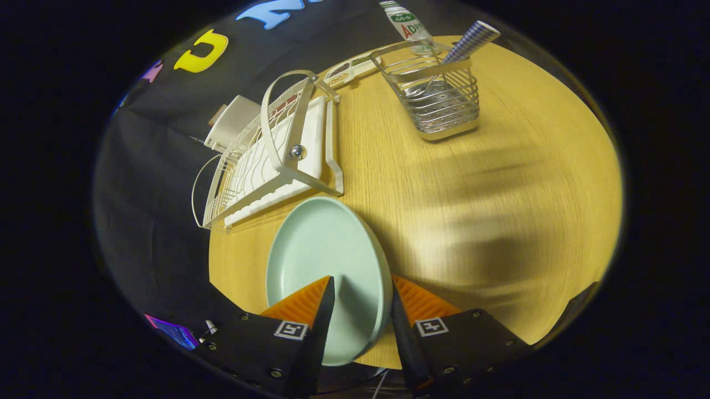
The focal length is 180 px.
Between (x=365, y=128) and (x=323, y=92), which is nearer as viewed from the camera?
(x=365, y=128)

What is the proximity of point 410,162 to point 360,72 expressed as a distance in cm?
28.0

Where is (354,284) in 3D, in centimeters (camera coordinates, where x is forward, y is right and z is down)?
(14.8, -0.5, 7.9)

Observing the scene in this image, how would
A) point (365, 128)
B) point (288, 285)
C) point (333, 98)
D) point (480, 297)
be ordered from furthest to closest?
point (333, 98)
point (365, 128)
point (288, 285)
point (480, 297)

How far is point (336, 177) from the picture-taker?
0.761 feet

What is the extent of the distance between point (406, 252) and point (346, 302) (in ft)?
0.255

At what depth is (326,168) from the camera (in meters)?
0.247

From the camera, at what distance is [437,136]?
0.158m

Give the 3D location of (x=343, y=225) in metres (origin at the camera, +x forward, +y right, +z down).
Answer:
(0.170, -0.016, 0.021)

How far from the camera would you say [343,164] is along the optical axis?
237 millimetres

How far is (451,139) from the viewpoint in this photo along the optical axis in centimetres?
16.2

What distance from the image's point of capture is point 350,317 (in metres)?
0.138

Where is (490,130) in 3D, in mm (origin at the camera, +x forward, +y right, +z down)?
(137, 135, -91)

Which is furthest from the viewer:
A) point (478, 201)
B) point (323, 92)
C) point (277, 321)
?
point (323, 92)

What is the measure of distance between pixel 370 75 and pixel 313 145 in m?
0.227

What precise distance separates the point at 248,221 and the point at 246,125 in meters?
0.349

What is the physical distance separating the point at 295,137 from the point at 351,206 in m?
0.109

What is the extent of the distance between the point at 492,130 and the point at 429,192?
0.357 ft

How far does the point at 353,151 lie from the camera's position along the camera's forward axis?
0.235 meters

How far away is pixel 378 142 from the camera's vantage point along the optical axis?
216 mm

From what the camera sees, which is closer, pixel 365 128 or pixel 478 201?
pixel 478 201

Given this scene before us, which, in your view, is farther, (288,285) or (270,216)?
(270,216)

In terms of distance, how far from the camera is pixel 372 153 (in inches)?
8.51
